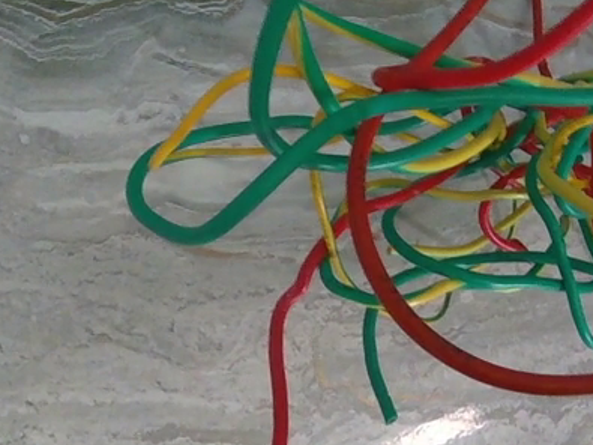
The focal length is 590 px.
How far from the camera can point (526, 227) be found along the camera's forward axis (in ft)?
0.705

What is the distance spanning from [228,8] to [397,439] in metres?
0.151

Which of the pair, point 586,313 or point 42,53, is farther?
point 586,313

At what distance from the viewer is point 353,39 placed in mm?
202

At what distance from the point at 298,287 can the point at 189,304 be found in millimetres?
34

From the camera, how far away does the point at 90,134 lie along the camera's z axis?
0.175m

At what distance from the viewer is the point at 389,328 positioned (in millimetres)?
196

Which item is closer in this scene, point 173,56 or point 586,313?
point 173,56

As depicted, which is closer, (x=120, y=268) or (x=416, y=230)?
(x=120, y=268)

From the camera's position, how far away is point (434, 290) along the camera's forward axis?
19.7 cm

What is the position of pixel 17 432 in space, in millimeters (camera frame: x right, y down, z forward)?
(-79, 59, 162)

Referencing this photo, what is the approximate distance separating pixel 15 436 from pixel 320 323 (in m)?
0.095

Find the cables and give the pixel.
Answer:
(481,215)

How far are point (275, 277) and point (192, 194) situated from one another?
1.42 inches

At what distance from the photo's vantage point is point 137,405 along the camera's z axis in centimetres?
17.2

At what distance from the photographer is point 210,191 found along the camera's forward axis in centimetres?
18.4

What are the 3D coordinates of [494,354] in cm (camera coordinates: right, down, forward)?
(7.1, 4.7, 20.7)

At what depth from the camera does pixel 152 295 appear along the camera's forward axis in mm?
176
